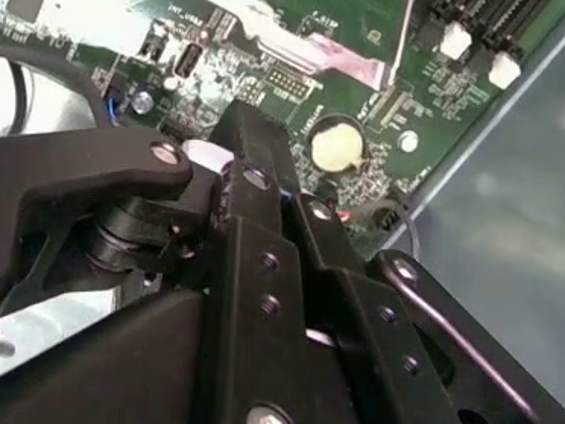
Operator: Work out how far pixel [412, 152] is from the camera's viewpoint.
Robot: That's 0.240m.
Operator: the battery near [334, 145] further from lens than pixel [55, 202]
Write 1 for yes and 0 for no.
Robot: 1
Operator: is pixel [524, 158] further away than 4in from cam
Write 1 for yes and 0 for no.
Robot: 1
